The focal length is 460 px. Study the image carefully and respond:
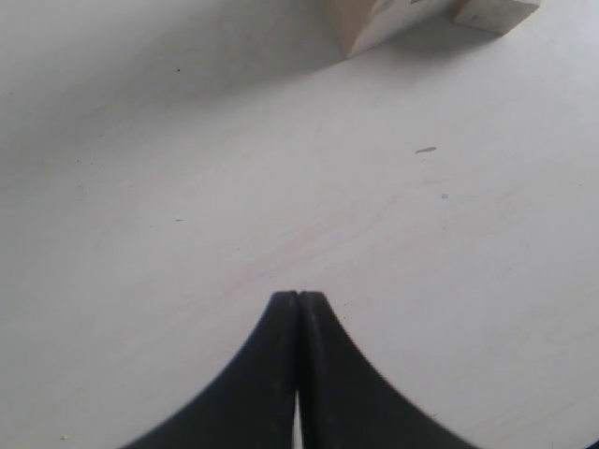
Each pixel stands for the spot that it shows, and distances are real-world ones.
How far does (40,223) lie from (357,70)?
0.714 feet

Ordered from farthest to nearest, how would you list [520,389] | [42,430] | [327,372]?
1. [520,389]
2. [42,430]
3. [327,372]

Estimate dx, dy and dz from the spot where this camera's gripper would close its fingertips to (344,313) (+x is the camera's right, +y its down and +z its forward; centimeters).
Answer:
(2.8, 3.7, 17.0)

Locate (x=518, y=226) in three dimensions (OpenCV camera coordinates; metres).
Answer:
(0.144, 0.015, 0.302)

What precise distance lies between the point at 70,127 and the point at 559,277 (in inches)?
12.70

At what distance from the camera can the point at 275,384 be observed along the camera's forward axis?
0.075m

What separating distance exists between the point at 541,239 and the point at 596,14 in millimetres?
160

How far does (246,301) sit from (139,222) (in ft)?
0.268

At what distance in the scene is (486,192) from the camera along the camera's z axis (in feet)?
0.990

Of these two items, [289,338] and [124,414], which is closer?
[289,338]

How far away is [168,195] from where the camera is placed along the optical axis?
0.286m

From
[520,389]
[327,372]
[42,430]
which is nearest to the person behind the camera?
[327,372]

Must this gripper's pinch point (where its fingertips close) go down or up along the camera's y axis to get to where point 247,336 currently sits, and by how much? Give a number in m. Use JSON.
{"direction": "down", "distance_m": 0.050}

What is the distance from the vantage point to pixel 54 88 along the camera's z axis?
0.286 meters

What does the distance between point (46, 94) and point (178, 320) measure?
16.0 centimetres

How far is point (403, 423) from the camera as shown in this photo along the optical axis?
6.5 cm

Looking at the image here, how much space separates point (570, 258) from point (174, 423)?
308mm

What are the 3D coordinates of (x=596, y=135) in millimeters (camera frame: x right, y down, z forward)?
(199, -46, 310)

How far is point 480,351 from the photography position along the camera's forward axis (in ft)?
0.963

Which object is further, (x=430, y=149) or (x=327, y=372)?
(x=430, y=149)

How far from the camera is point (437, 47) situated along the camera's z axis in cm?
30.6

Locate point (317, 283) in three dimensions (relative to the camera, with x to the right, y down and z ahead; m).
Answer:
(0.013, 0.050, 0.289)

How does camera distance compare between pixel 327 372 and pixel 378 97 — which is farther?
pixel 378 97

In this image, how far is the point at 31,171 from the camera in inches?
11.06

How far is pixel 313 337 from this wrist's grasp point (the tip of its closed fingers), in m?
0.028

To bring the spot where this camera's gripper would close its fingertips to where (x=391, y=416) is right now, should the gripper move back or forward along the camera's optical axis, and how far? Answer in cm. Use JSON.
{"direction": "back", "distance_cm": 5.3}

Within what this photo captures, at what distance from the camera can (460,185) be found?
11.85 inches
